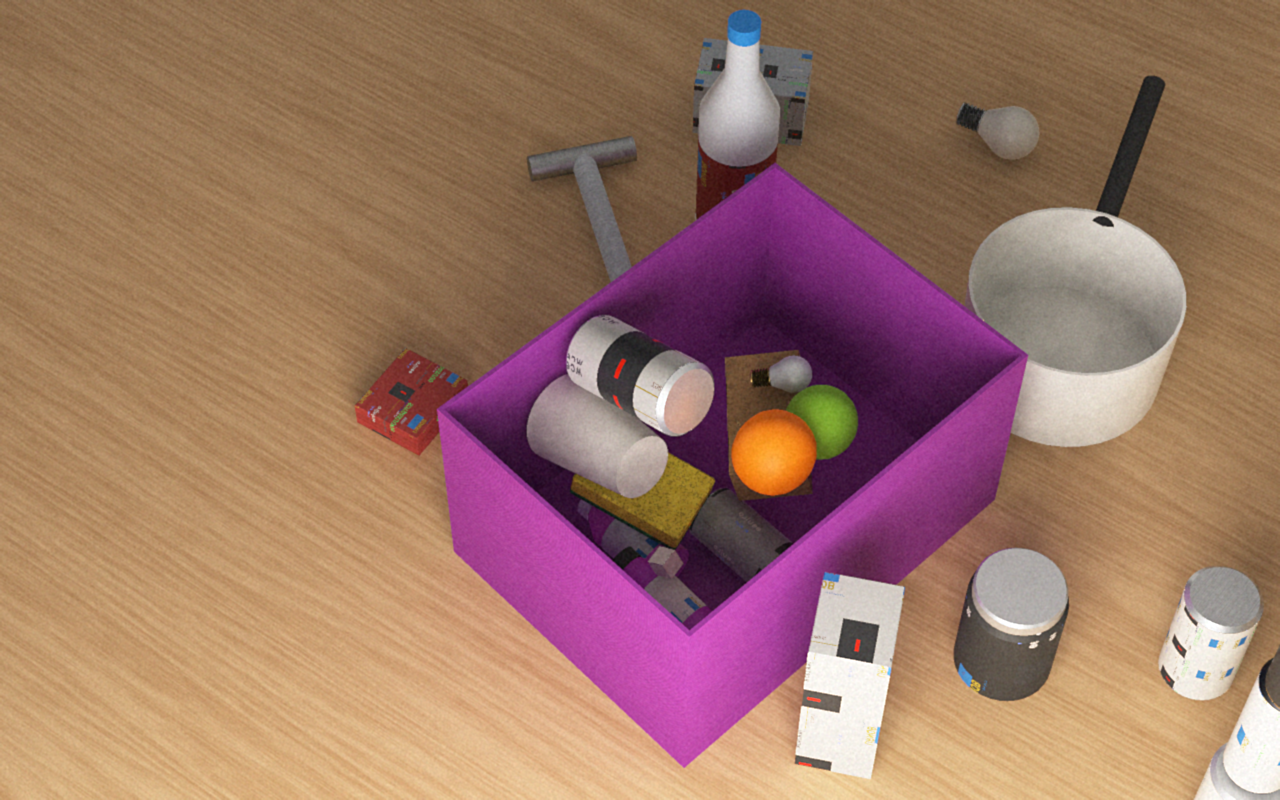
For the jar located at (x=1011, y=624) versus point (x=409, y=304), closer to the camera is the jar located at (x=1011, y=624).
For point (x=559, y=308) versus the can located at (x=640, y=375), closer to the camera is the can located at (x=640, y=375).
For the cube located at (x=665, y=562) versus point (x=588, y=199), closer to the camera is the cube located at (x=665, y=562).
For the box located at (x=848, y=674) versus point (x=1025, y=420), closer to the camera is the box located at (x=848, y=674).
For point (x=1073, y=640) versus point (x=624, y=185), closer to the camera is point (x=1073, y=640).
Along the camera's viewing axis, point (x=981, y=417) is 1.9 m out.
